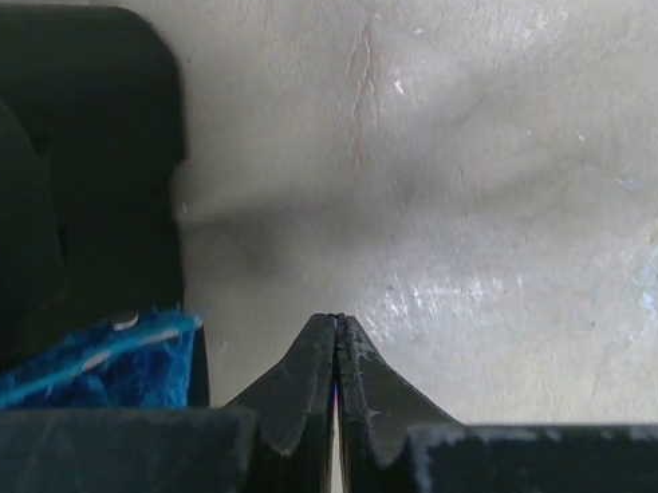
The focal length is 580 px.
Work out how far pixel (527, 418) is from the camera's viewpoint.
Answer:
18.9 centimetres
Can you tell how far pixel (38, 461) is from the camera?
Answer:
3.3 centimetres
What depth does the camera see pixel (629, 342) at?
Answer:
16.6 centimetres
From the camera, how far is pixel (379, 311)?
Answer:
19.5 centimetres
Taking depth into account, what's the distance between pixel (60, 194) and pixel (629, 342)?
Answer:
15.9 centimetres
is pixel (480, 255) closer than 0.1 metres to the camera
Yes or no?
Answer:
no
